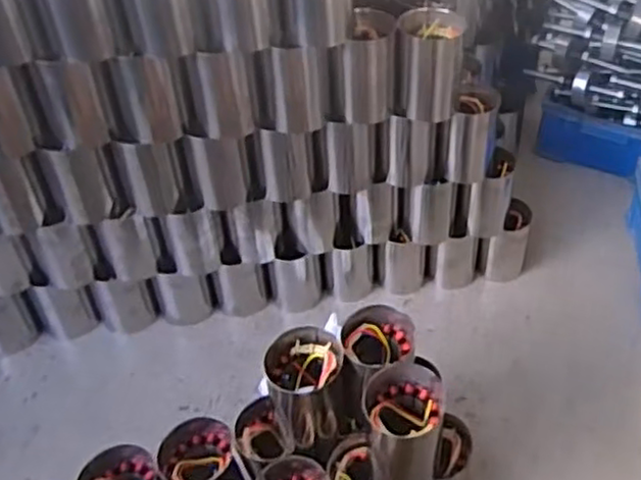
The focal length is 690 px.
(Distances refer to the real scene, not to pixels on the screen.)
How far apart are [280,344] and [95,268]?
1.237ft

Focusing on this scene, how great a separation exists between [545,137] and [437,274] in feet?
1.443

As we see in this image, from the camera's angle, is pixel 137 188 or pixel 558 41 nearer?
pixel 137 188

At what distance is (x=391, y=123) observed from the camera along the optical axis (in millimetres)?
957

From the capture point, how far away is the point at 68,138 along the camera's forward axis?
36.50 inches

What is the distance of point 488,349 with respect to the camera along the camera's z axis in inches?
43.84

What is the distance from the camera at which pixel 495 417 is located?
41.82 inches

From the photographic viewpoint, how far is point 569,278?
119.3 cm

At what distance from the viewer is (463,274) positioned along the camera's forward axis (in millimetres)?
1184

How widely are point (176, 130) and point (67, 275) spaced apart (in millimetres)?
312

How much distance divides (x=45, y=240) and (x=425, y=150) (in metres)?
0.549

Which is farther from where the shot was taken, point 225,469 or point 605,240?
point 605,240

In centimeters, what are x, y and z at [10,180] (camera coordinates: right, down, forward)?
(-39.3, -8.2, 96.2)

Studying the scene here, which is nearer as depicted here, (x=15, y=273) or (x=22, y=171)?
(x=22, y=171)

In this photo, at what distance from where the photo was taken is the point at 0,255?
1.052m

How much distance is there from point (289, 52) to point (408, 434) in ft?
1.546

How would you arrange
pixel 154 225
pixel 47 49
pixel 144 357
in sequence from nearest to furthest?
pixel 47 49, pixel 154 225, pixel 144 357

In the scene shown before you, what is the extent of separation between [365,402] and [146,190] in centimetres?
43.6

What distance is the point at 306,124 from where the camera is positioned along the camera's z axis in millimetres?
942

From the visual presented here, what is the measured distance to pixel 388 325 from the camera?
877mm

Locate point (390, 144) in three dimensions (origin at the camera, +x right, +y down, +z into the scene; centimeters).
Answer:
(10.3, -14.0, 98.7)

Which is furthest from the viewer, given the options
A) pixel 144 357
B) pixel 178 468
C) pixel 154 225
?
pixel 144 357

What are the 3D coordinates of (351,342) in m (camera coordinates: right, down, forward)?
(0.043, 0.125, 0.880)
